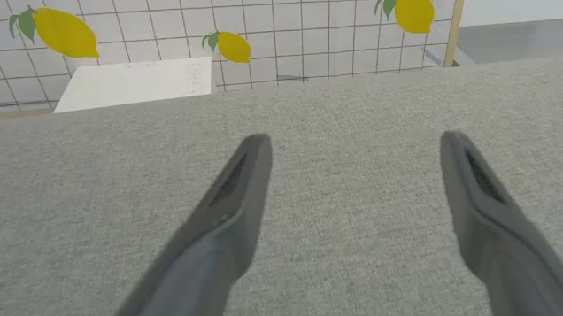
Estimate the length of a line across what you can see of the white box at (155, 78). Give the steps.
Physical size ≈ 22.5 cm
Edges: (65, 90), (211, 72)
Size in pixels = √((211 - 65)² + (90 - 72)²) = 147 px
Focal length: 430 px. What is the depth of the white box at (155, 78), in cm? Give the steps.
Distance from the camera = focal length × physical size / size in pixels = 430 × 22.5 / 147 = 65.8 cm
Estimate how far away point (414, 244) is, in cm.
17.0
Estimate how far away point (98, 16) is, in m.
0.683
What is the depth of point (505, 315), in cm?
7.0
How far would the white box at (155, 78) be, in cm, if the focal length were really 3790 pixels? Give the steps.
Distance from the camera = focal length × physical size / size in pixels = 3790 × 22.5 / 147 = 580.1 cm
